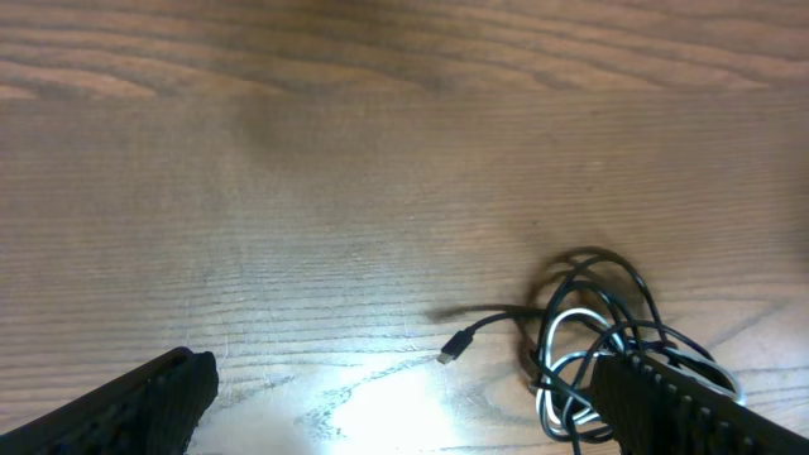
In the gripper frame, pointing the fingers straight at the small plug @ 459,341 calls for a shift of 34 millimeters right and 111 millimeters down.
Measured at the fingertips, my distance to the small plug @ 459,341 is 178 millimeters.
